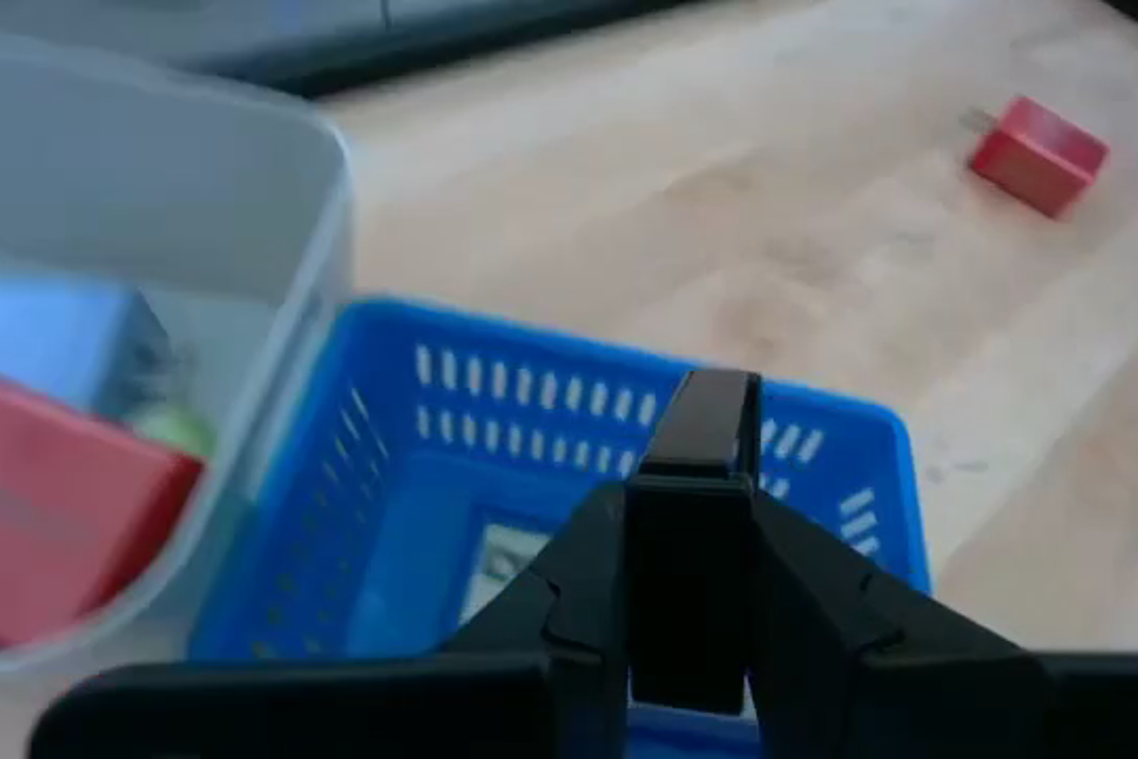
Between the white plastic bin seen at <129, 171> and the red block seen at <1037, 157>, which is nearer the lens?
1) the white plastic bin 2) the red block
1
